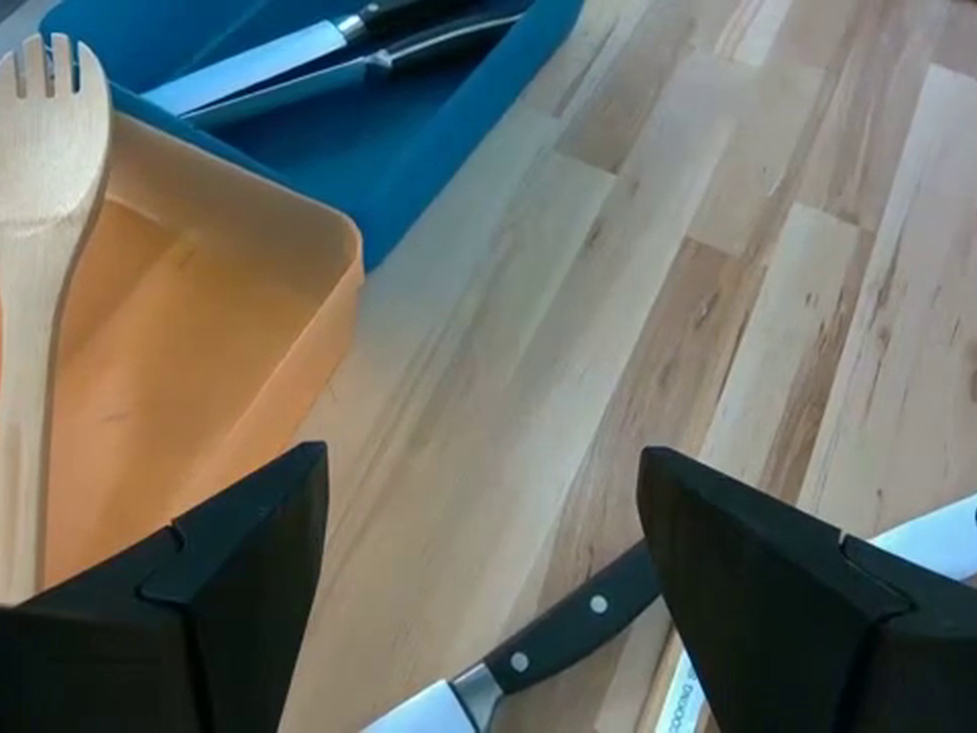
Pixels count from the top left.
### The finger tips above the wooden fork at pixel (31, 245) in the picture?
no

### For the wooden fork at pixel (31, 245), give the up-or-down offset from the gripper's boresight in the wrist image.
15 mm up

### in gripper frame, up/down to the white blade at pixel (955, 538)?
98 mm down

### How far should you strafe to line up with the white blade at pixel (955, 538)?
204 mm right

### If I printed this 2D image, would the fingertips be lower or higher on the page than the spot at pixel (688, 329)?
lower

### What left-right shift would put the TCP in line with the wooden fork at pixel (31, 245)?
166 mm left

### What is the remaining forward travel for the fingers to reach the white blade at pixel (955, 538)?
130 mm

